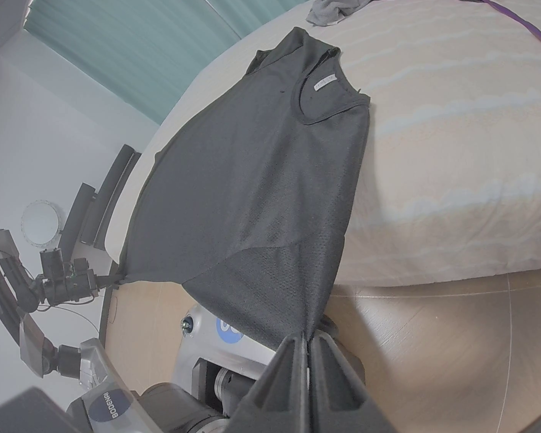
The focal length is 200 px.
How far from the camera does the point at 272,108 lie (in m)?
0.249

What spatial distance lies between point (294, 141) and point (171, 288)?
4.040ft

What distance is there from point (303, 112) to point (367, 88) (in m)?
0.075

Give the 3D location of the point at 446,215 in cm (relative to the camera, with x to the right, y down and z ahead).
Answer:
(12.8, -0.3, 11.0)

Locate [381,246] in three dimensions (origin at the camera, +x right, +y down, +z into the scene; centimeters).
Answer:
(10.3, 2.8, 16.5)

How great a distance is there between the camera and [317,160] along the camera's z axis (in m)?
0.158

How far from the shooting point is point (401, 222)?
5.18 inches

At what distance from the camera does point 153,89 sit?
1938 mm

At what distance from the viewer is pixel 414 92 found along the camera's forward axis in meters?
0.136

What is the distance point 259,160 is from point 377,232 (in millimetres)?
142

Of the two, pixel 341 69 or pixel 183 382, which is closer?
pixel 341 69

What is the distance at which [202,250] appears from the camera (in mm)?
234

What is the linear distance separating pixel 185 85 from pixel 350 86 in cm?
236.1

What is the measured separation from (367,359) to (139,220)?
25.29 inches

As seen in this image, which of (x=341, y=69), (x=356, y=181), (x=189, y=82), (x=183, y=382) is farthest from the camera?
(x=189, y=82)

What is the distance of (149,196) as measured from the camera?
447 millimetres

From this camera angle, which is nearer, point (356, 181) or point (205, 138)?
point (356, 181)

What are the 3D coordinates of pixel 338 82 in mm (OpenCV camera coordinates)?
(71, -153, 192)

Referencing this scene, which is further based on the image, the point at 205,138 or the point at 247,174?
the point at 205,138

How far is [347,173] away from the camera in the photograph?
0.130m

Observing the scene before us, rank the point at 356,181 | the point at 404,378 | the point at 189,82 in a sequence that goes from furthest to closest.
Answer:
the point at 189,82 > the point at 404,378 > the point at 356,181

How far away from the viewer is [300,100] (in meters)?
0.214

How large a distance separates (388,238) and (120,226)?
2.673 ft
